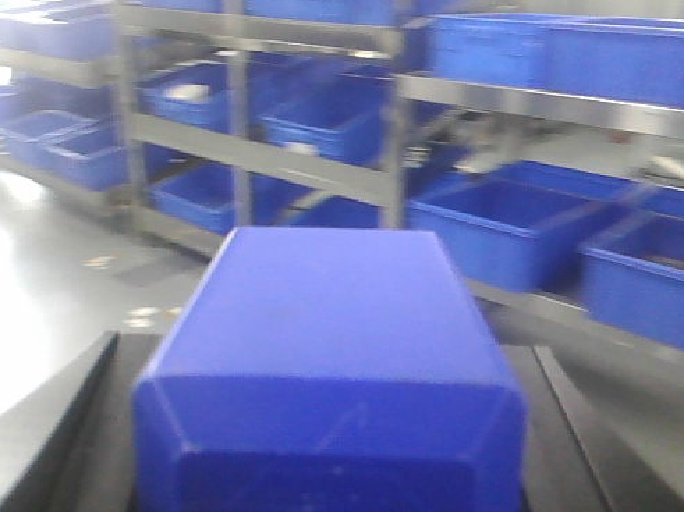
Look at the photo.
What's the depth to point [91, 54]? Report lengths in feet. Round it.
Answer:
About 8ft
2ft — is point [673, 274] closer than that to the camera? (Y/N)
Answer:
N
Estimate the real-world distance between point [91, 54] and point [680, 199]. Report lengths in feet. Round it.
Answer:
About 7ft
Which is more close to camera, point [446, 420] or point [378, 302]?
Answer:
Point [446, 420]
Please compare point [680, 199] and point [333, 452] and say which is nearer to the camera.
Answer:
Point [333, 452]
